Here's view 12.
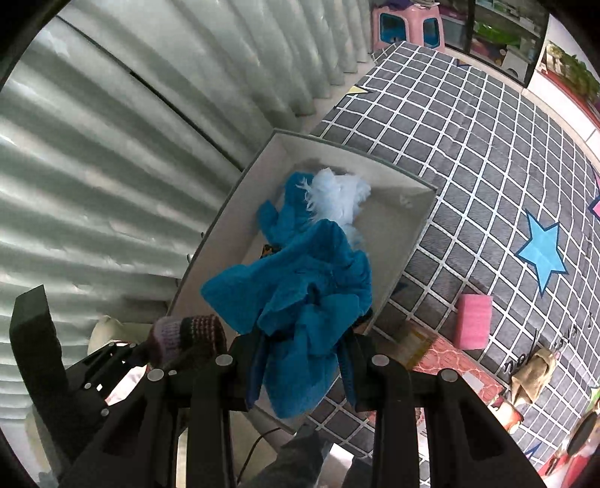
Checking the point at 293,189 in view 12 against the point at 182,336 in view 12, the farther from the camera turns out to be the point at 293,189 in view 12.
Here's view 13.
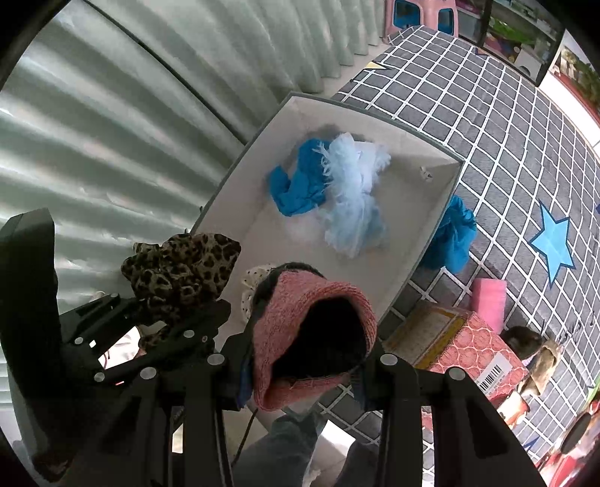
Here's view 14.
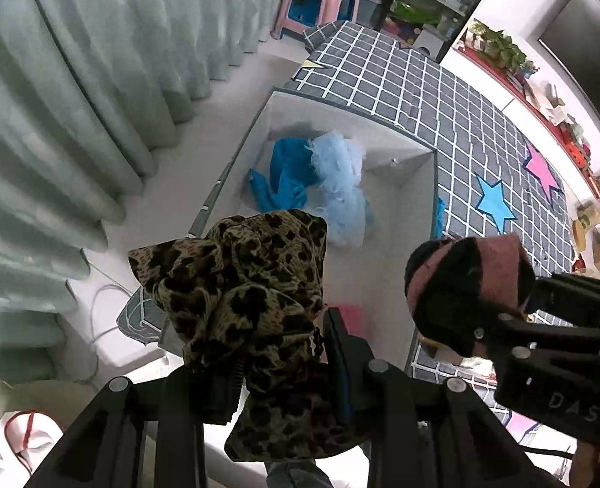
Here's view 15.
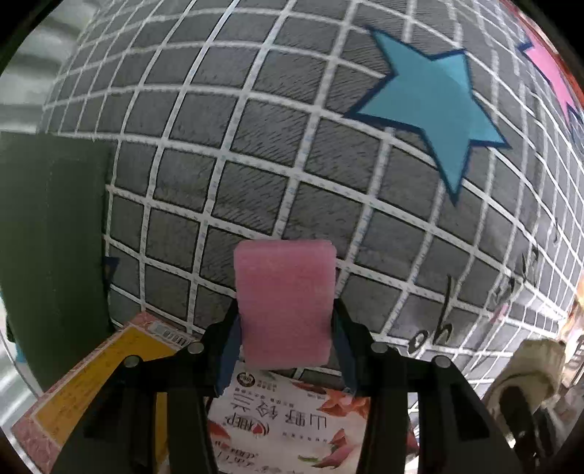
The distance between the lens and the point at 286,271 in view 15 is 98 millimeters.
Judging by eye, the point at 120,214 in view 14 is 786 millimeters from the camera.
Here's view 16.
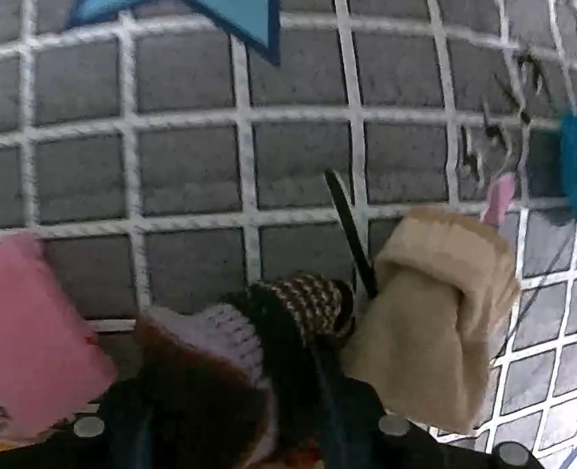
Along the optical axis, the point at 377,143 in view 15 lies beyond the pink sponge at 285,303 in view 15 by 35 millimeters.
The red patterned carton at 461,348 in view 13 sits 108 millimeters from the camera.
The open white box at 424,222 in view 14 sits 262 millimeters from the camera.
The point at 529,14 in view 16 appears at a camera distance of 163 millimeters.
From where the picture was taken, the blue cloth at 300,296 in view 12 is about 96 millimeters away.
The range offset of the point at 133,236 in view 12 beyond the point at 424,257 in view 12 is 386 millimeters.
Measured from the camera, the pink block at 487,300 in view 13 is 205 millimeters away.
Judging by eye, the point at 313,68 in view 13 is 779 millimeters from the camera.
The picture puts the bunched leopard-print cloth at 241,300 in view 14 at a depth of 72 millimeters.
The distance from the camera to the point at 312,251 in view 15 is 99 millimeters.
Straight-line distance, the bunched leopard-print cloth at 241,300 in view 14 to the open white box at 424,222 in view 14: 244 millimeters.
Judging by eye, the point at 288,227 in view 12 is 293 millimeters from the camera.
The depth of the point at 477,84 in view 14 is 1247 millimeters.
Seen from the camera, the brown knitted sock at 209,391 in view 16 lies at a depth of 84 millimeters.
